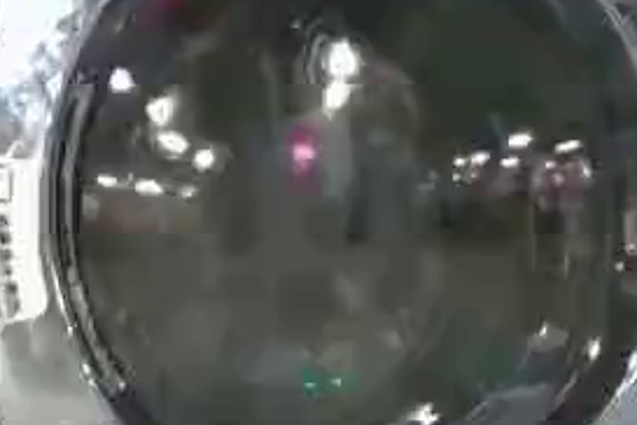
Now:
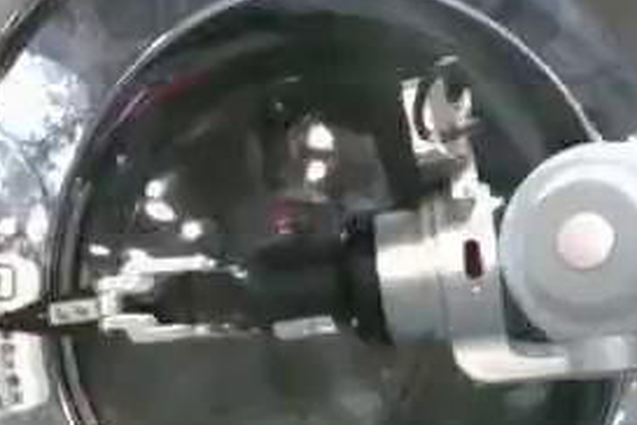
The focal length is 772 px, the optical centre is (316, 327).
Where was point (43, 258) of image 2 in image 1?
[42, 160]
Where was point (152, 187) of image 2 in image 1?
[159, 94]
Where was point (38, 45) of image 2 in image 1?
out of view
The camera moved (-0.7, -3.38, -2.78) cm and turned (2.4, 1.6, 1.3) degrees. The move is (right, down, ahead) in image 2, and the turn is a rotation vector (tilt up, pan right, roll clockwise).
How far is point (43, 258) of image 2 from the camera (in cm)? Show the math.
Match in image 1: (42, 160)
Lens distortion: small
Without the rotation = (42, 160) rotated by (-2.4, -1.6, -1.3) degrees = (16, 199)
Parallax in y = 199 - 258 = -59 px
Pixels from centre = 199 - 327 = -128 px
Depth = (focal length * move down - pixels from centre * move ahead) / parallax = (772 * (-3.38) - (-128) * (-2.78)) / (-59) = (-2609.36 - 355.84) / (-59) = -2965.2 / (-59) = 50.3 cm
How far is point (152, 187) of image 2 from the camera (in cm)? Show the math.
Match in image 1: (159, 94)
Lens distortion: small
Without the rotation = (159, 94) rotated by (-2.4, -1.6, -1.3) degrees = (134, 131)
Parallax in y = 131 - 187 = -56 px
Pixels from centre = 131 - 327 = -196 px
Depth = (focal length * move down - pixels from centre * move ahead) / parallax = (772 * (-3.38) - (-196) * (-2.78)) / (-56) = (-2609.36 - 544.88) / (-56) = -3154.24 / (-56) = 56.3 cm
